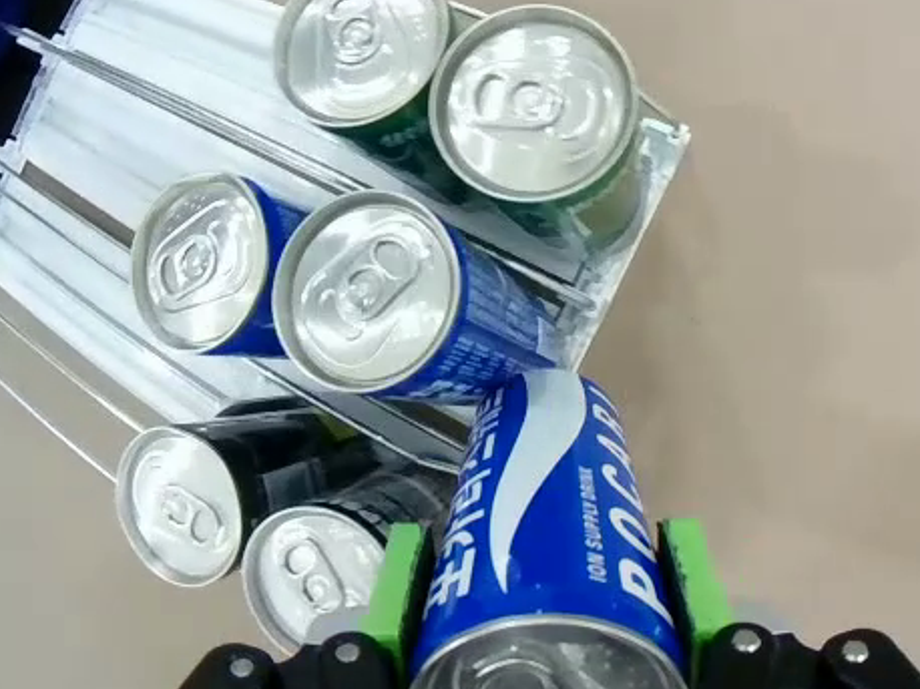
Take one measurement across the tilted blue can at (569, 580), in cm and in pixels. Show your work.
True size ≈ 4.1 cm
Edges: (432, 580), (661, 580)
Apparent size = 661 − 432 = 229 px
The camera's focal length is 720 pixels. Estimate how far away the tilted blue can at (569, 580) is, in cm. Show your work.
Depth = focal length × true size / apparent size = 720 × 4.1 / 229 = 12.9 cm
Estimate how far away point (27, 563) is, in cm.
35.8
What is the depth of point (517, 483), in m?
0.144
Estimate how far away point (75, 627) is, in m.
0.352
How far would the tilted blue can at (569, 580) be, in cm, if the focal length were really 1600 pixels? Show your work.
Depth = focal length × true size / apparent size = 1600 × 4.1 / 229 = 28.6 cm
